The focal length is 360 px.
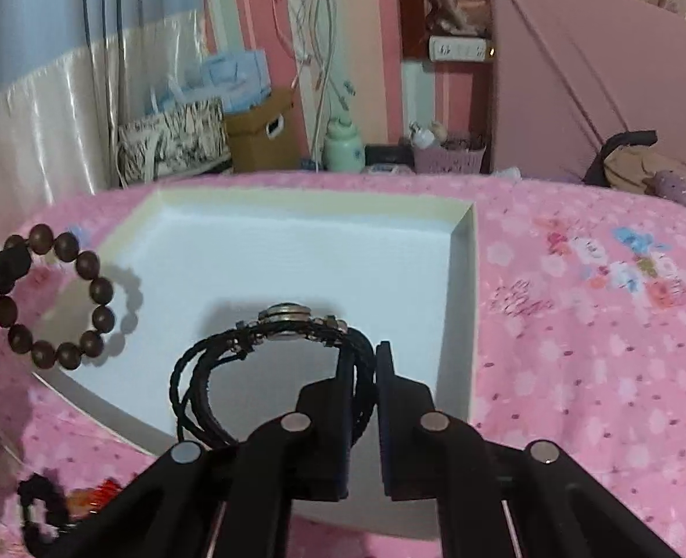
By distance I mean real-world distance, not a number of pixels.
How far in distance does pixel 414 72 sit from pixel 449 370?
86.4 centimetres

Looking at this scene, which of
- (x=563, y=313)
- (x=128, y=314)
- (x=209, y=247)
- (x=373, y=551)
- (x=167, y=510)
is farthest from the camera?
(x=209, y=247)

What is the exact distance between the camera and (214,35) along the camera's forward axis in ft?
2.658

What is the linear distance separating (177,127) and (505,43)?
0.729 meters

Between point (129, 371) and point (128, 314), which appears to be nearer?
point (129, 371)

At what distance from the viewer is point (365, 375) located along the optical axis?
0.116 m

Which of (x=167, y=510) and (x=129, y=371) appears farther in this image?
(x=129, y=371)

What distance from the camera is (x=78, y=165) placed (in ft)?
1.625

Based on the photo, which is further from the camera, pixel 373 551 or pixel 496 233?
pixel 496 233

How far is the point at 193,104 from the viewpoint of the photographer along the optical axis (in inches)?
23.38

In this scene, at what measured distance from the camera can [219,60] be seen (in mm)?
812

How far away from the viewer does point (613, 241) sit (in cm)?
24.6

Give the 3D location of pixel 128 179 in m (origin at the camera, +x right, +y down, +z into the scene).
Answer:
(-0.464, -0.205, 0.646)

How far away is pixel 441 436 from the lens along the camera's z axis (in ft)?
0.239

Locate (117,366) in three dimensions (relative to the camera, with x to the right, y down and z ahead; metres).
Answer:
(-0.171, 0.068, 0.226)

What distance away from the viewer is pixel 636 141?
62.5 cm

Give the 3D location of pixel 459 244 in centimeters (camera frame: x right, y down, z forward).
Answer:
(9.1, -2.6, 26.7)

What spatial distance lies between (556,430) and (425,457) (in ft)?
0.445

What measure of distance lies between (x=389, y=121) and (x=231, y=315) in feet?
2.778

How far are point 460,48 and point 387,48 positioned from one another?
18.9 centimetres

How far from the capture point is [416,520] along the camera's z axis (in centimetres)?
14.3

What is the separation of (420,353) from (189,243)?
234 mm

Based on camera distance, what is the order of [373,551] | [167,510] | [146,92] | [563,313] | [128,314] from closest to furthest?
[167,510] < [373,551] < [563,313] < [128,314] < [146,92]
